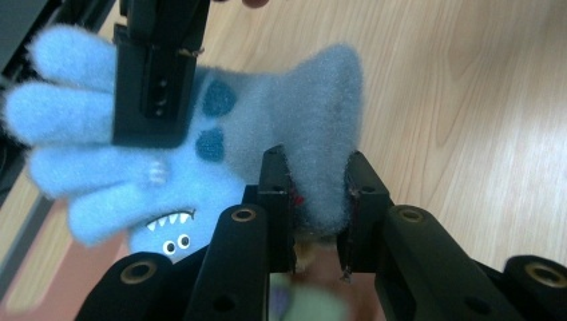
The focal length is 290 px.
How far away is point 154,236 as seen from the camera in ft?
0.42

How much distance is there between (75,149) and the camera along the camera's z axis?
4.33 inches

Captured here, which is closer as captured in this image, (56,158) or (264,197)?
(264,197)

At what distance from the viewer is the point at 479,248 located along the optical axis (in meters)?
0.19

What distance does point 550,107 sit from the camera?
19.9cm

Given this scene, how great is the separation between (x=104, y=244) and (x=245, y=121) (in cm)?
24.3

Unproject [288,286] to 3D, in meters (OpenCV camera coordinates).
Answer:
(0.004, 0.096, 0.220)

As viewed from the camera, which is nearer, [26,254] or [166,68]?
[166,68]

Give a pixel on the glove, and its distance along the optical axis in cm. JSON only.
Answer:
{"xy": [281, 121], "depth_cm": 9.5}

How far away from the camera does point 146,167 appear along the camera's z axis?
0.12 m

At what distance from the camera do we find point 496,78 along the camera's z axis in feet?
0.71

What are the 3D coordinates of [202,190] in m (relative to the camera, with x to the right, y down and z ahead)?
(-0.033, 0.012, 0.118)

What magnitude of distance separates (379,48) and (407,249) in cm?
24.0

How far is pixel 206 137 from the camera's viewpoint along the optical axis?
126mm

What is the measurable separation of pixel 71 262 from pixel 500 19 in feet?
1.33

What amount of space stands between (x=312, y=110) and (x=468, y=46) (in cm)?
21.6

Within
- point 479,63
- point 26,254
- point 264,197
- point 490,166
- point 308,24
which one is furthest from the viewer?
point 26,254

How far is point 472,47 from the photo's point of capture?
23.1cm
